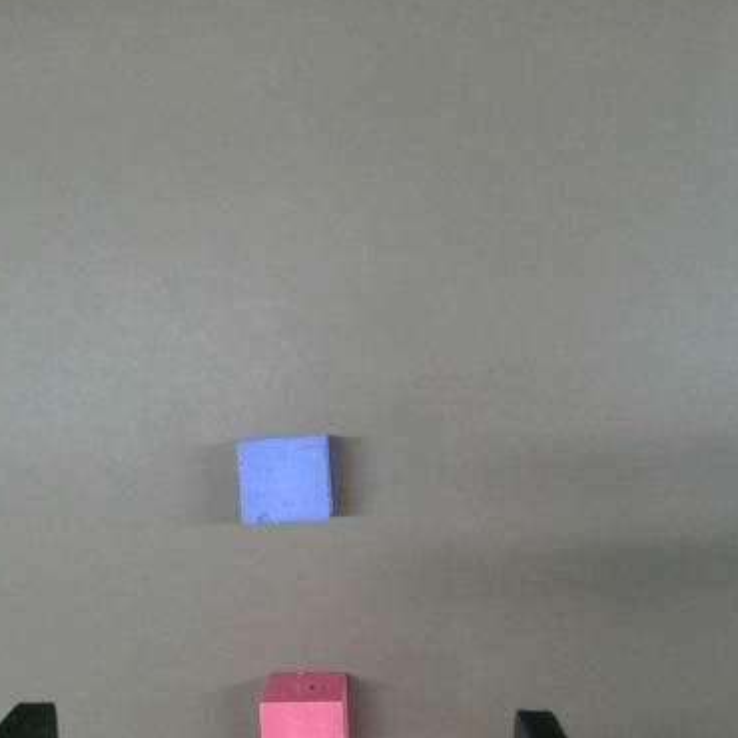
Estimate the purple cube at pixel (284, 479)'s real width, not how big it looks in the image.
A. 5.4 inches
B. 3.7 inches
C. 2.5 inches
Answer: C.
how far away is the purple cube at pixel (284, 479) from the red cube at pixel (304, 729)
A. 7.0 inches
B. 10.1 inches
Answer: A.
